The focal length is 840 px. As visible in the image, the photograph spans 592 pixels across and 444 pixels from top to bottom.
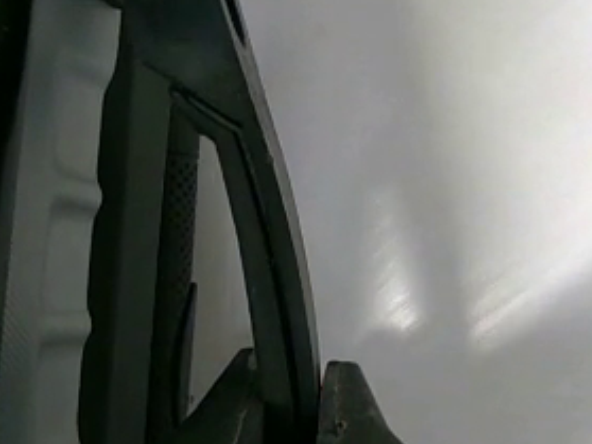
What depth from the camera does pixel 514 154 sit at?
191mm

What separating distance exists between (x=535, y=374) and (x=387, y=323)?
1.42 inches

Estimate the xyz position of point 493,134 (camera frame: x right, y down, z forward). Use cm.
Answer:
(4.6, -2.0, 19.3)

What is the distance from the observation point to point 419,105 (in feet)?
0.66

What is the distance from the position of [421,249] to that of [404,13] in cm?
5.7

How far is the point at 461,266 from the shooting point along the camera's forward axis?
19.2cm

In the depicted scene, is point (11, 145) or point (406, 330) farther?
point (406, 330)

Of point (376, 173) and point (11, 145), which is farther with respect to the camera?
point (376, 173)

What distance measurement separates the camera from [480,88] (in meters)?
0.20

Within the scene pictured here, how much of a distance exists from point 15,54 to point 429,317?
0.370 feet

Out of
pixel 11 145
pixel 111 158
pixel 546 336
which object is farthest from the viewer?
pixel 546 336

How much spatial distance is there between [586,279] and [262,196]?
3.81 inches

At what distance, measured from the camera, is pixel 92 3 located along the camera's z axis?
13.2 cm

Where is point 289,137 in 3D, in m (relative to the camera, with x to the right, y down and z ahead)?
(-0.001, -0.021, 0.209)

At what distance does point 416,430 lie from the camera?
0.625 ft

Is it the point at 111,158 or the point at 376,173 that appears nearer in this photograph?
the point at 111,158

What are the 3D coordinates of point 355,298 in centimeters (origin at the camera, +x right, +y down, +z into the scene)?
(1.4, 1.8, 19.9)

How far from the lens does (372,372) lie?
0.20 meters

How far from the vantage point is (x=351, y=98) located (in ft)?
0.67

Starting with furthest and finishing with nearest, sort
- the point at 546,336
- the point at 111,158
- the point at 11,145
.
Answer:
the point at 546,336
the point at 111,158
the point at 11,145

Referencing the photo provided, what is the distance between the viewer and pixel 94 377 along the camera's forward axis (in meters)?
0.14

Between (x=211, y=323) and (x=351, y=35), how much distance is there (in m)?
0.08
